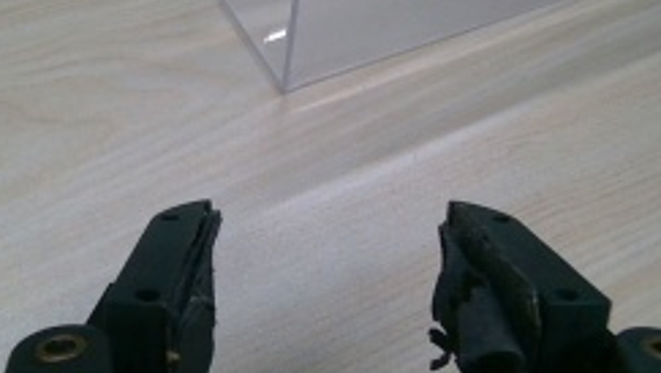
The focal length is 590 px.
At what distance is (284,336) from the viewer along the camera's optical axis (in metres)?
0.138

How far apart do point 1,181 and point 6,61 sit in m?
0.044

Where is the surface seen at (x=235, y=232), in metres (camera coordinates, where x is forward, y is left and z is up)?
(0.152, 0.025, -0.012)

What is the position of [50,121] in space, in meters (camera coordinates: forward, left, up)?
(0.162, 0.079, 0.018)

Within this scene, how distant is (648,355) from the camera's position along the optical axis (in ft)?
0.227

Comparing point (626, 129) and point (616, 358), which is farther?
point (626, 129)

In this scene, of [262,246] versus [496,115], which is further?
[496,115]

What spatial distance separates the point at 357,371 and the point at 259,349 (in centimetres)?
2.3

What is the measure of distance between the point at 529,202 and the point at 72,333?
0.136 meters

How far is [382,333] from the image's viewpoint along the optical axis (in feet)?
0.468

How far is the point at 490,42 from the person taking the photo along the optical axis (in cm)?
20.6

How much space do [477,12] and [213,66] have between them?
3.44 inches

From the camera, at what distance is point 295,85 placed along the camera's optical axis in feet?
0.589

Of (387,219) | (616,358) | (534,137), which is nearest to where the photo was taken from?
(616,358)

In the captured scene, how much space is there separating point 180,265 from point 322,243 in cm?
7.6

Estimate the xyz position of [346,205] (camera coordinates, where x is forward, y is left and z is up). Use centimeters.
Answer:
(16.1, -0.4, -0.5)

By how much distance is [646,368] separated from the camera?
0.067 meters

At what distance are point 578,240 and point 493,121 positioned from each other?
0.044m

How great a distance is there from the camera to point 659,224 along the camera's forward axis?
175 mm

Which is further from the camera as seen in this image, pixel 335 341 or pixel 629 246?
pixel 629 246

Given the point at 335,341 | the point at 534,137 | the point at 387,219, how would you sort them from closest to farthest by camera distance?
the point at 335,341 → the point at 387,219 → the point at 534,137

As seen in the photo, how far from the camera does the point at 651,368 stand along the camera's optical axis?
67 millimetres

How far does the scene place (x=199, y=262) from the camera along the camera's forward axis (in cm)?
8.6
